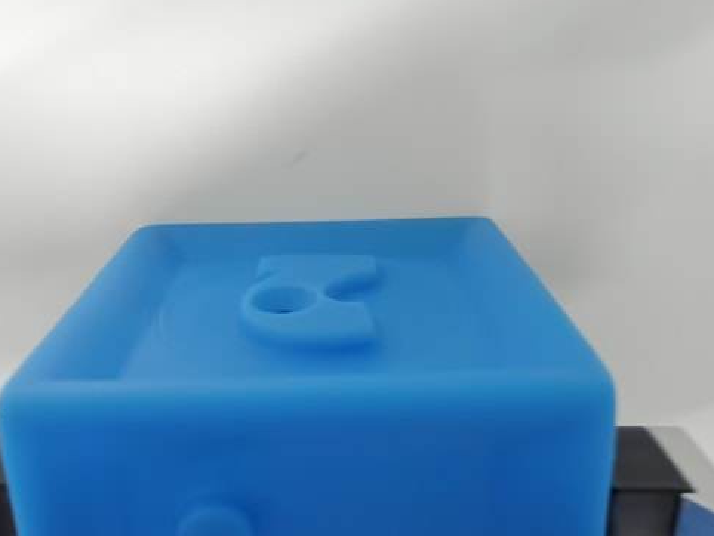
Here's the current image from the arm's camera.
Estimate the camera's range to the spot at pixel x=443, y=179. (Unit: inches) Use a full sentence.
In this image, the depth of the spot at pixel x=443, y=179 is roughly 4 in.

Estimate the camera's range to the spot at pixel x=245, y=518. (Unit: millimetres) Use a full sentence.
The camera sees the spot at pixel x=245, y=518 at a depth of 72 mm.

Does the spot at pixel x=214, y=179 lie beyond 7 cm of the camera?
Yes.

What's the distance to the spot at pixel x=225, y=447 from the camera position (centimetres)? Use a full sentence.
The depth of the spot at pixel x=225, y=447 is 7 cm.

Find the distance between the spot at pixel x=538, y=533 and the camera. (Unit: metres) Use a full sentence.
The spot at pixel x=538, y=533 has a depth from the camera of 0.08 m.

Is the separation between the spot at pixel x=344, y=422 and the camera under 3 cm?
No.

